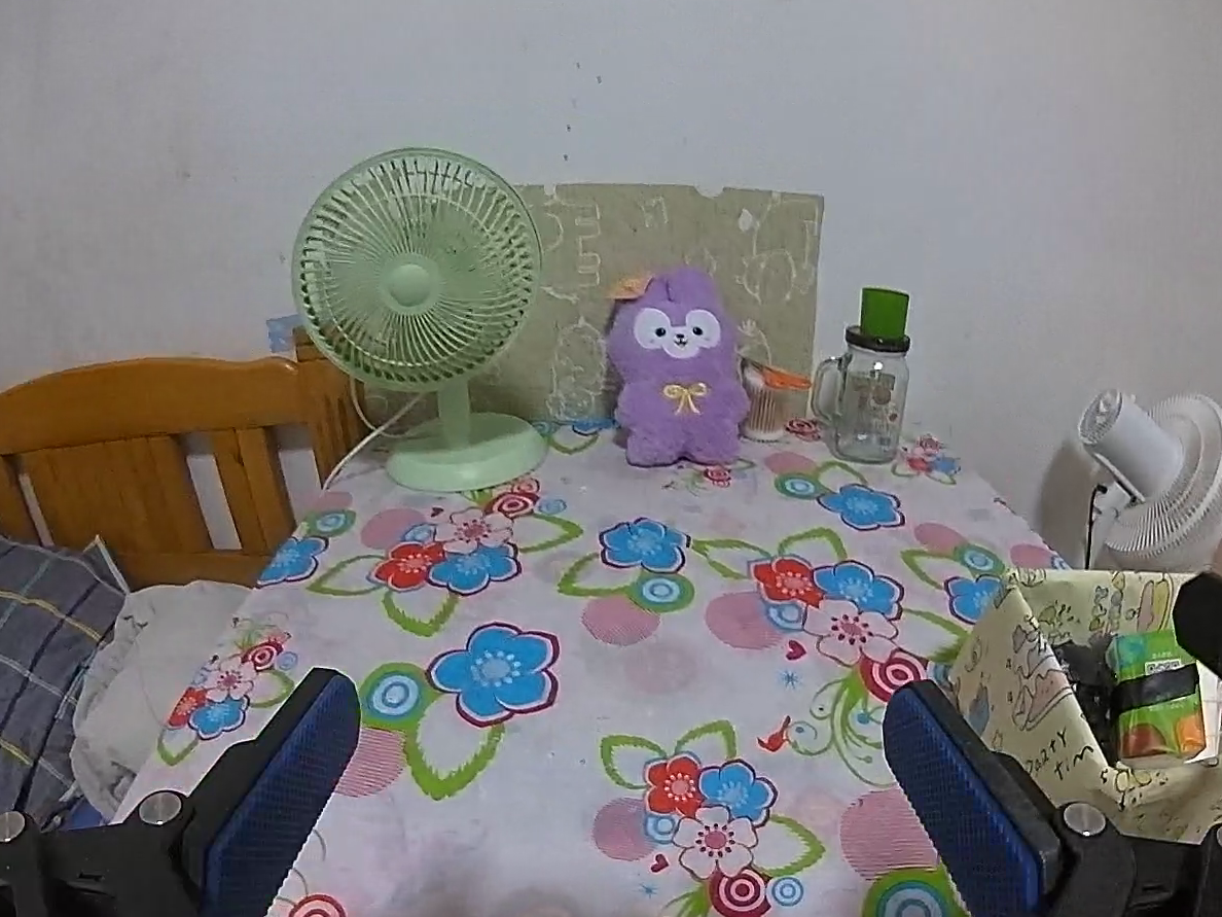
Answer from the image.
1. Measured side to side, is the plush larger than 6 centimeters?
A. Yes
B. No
A
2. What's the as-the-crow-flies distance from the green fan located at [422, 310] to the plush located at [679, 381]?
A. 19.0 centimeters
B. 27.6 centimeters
B
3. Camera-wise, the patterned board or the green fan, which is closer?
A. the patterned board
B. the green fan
B
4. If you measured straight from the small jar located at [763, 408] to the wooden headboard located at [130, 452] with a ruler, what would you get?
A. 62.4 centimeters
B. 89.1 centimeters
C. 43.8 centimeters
B
